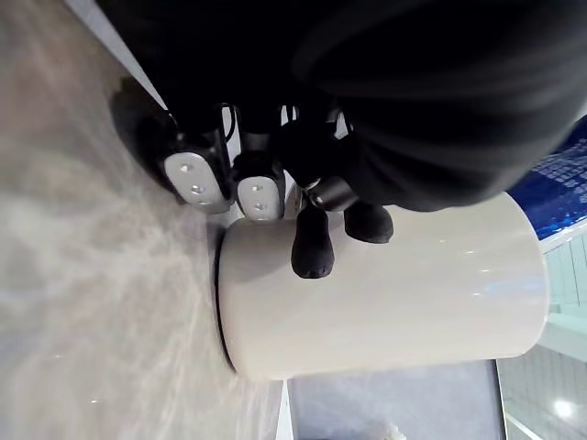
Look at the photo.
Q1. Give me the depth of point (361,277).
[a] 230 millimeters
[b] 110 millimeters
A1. b

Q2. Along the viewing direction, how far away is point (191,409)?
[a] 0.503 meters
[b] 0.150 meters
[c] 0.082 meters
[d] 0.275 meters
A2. c

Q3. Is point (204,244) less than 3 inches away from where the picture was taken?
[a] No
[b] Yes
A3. a

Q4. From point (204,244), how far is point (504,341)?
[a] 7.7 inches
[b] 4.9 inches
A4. b

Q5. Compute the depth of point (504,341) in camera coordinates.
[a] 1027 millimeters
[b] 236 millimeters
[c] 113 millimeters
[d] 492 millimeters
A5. c

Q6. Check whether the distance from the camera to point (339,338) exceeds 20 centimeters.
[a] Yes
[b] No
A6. b

